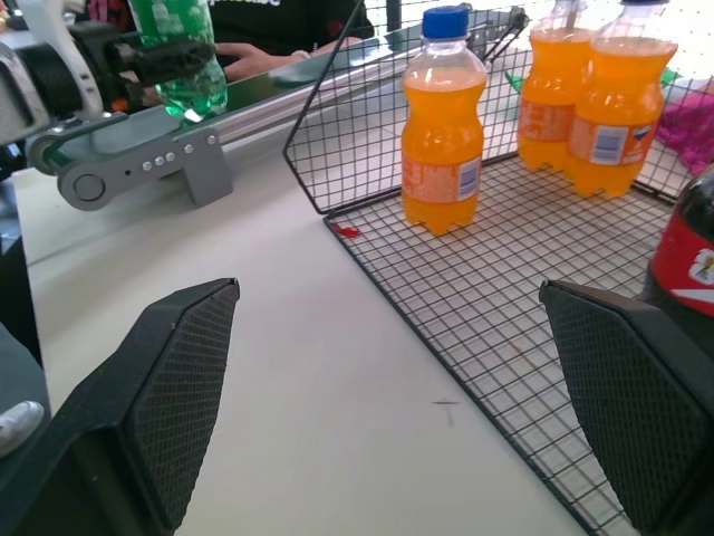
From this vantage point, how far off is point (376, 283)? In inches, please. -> about 13 inches
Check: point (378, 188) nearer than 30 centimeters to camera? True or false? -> false
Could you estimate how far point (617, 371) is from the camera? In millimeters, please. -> about 73 millimeters
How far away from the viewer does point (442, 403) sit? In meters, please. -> about 0.24 meters
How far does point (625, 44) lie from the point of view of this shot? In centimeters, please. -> about 31 centimeters
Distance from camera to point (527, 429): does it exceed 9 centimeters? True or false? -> true
